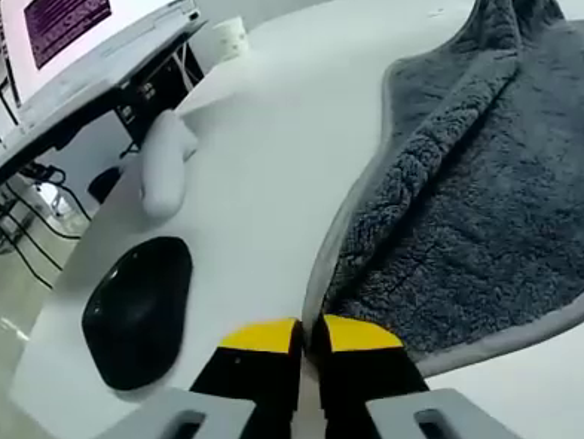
1. If I'm looking through this camera, how far away is the black mouse at (138,313)?
[a] 10.1cm
[b] 14.5cm
[b] 14.5cm
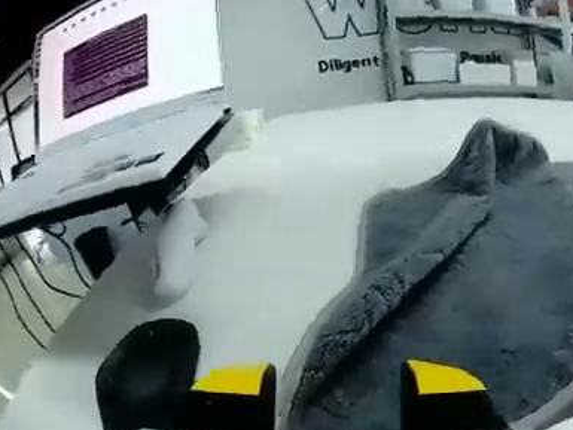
2. If I'm looking through this camera, how far away is the grey plush towel at (523,264)?
[a] 42.4cm
[b] 19.7cm
[c] 91.5cm
[d] 197.4cm
[b] 19.7cm
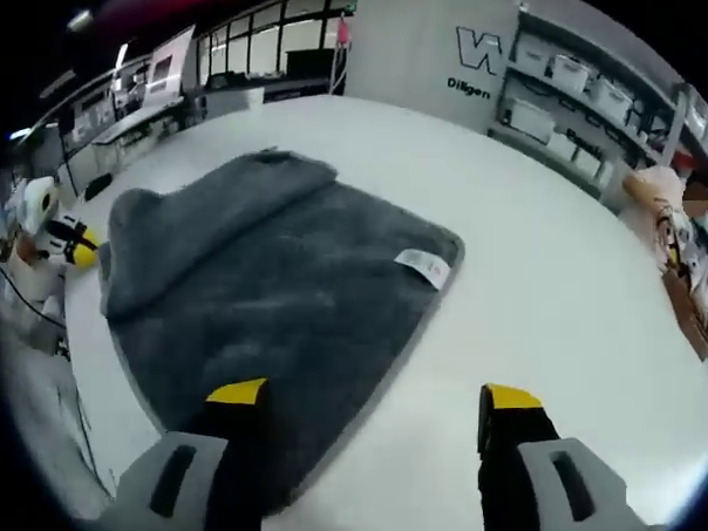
3. If I'm looking through this camera, how far away is the small white label at (423,264)?
[a] 23.3cm
[b] 14.2cm
[a] 23.3cm
